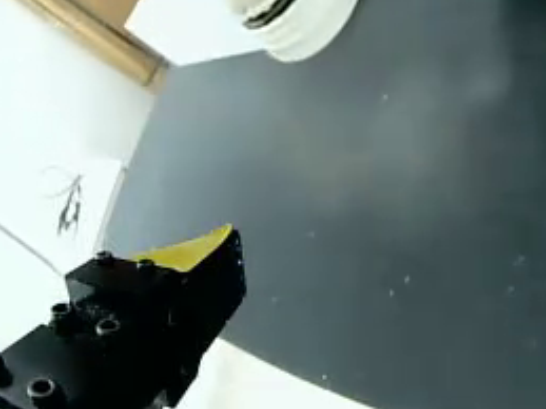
Which has the larger depth value, pixel (x=374, y=348) or pixel (x=154, y=123)?
A: pixel (x=374, y=348) B: pixel (x=154, y=123)
=> B: pixel (x=154, y=123)
I'd like the distance from the camera to pixel (x=450, y=32).
A: 0.386 m B: 1.598 m C: 3.252 m D: 0.785 m
=> A: 0.386 m
Work out how far pixel (x=289, y=344) is from the camera's viewpoint.
A: 0.413 m B: 0.216 m
=> A: 0.413 m
In terms of distance to the camera, which is greater: pixel (x=340, y=254) or pixel (x=243, y=131)?
A: pixel (x=340, y=254) B: pixel (x=243, y=131)
=> B: pixel (x=243, y=131)
If I'm looking through this camera, how far away is pixel (x=460, y=34)?
A: 0.242 m B: 0.576 m C: 0.374 m
=> C: 0.374 m
how far pixel (x=374, y=348) from pixel (x=154, y=123)
A: 0.630 m B: 0.287 m
=> A: 0.630 m
